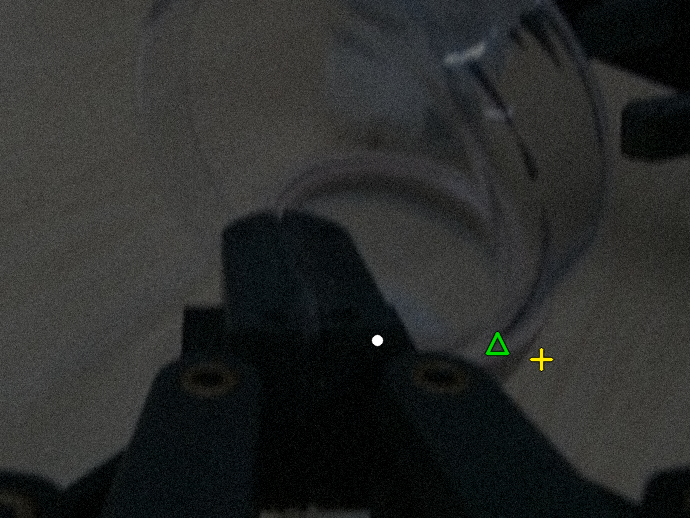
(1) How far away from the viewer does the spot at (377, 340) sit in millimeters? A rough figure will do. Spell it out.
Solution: Eighty-four millimetres
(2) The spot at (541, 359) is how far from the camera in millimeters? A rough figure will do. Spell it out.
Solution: Two hundred ninety-seven millimetres
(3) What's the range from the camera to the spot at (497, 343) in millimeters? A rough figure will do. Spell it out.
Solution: One hundred sixty-six millimetres
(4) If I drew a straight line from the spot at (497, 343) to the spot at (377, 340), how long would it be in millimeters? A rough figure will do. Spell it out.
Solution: Eighty-eight millimetres
